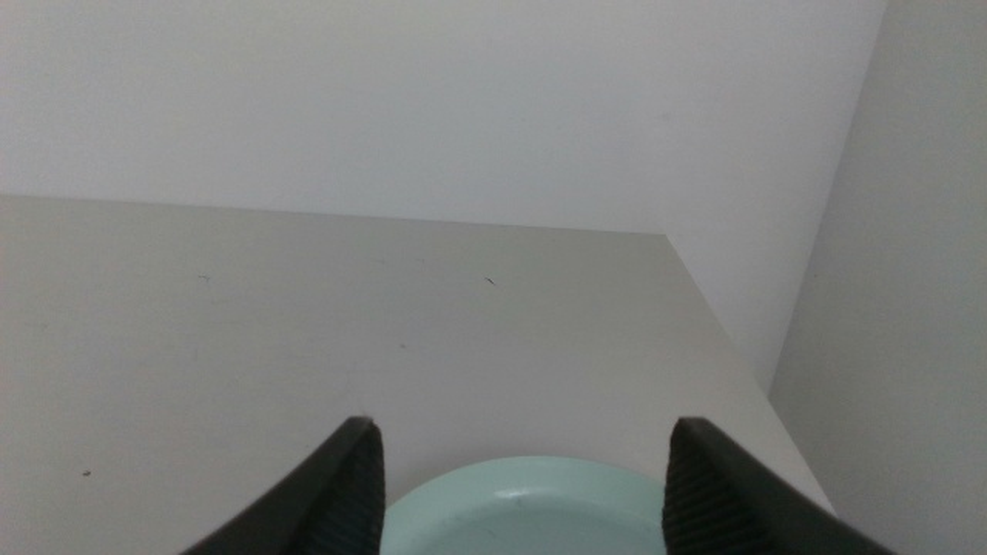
From the lens, the mint green bowl @ <522, 506> is about 33.0 cm away.
For the fingers to point right at the mint green bowl @ <522, 506>, the wrist-cam view says move down.
